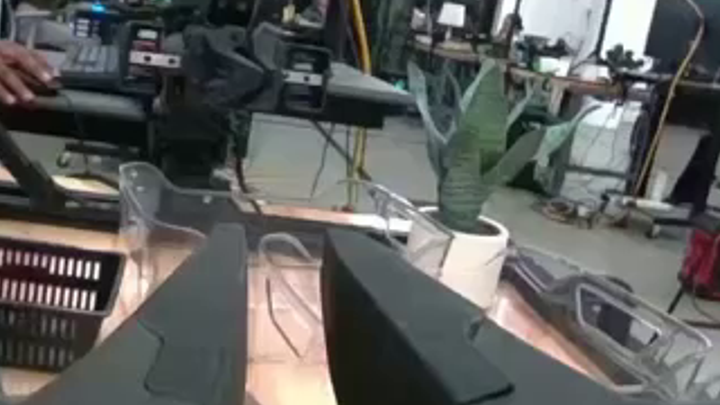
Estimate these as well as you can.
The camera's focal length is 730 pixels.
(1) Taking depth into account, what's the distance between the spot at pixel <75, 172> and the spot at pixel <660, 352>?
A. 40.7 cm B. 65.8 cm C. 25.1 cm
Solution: B.
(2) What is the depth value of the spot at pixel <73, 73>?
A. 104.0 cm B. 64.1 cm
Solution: A.
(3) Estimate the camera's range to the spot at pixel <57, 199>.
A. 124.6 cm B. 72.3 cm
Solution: B.
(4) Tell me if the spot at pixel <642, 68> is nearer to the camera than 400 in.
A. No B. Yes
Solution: B.
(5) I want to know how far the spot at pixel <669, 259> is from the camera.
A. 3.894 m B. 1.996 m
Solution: A.
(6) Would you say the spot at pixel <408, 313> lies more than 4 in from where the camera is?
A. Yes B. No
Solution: B.
